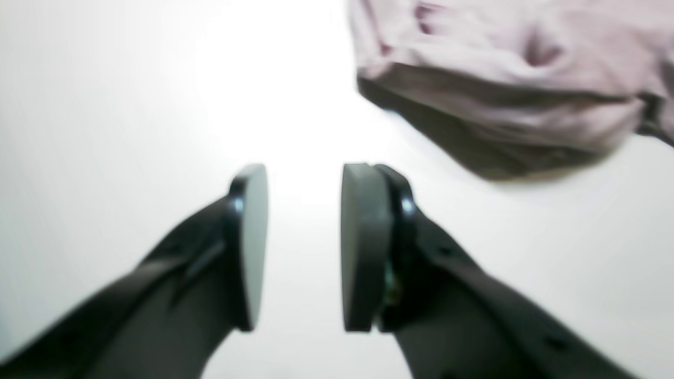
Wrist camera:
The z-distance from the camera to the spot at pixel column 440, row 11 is 11.9 inches.
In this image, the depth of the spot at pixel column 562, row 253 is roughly 10.2 inches.
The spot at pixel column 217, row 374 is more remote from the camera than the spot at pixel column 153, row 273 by 5.9 inches.
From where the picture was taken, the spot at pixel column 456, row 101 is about 10.1 inches away.
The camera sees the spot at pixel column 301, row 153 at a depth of 10.4 inches.
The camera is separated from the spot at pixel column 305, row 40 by 11.3 inches.
